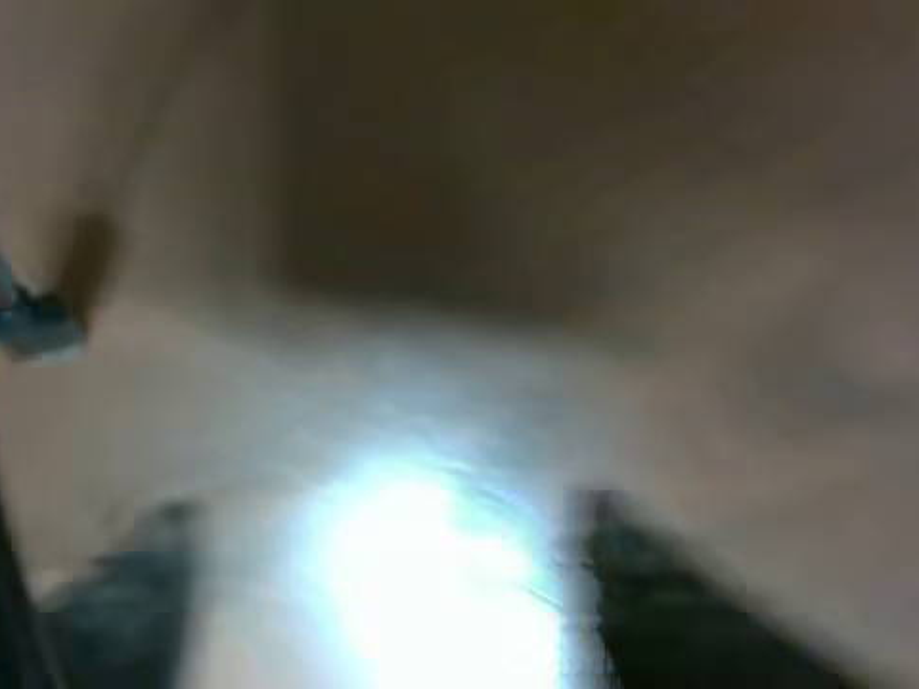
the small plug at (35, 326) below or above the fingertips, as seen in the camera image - above
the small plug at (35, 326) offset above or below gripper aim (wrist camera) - up by 9 millimeters
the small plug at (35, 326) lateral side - left
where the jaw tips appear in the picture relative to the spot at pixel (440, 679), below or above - above
